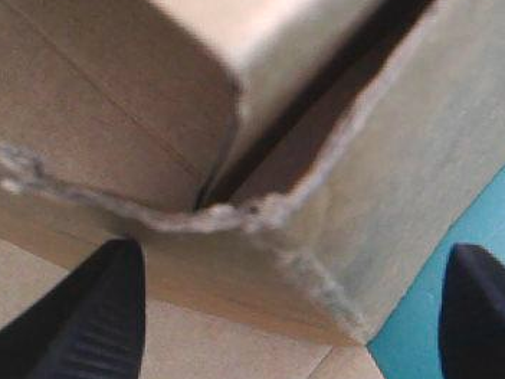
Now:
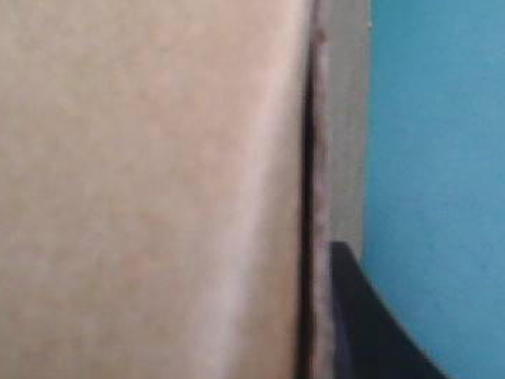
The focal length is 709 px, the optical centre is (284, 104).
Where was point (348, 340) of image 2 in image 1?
on the gripper
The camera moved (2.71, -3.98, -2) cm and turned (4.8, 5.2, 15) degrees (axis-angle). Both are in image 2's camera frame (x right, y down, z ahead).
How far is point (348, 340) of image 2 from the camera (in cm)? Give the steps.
Match in image 1: it moves with the camera, so can't triangulate
Estimated depth ≈ 8.7 cm
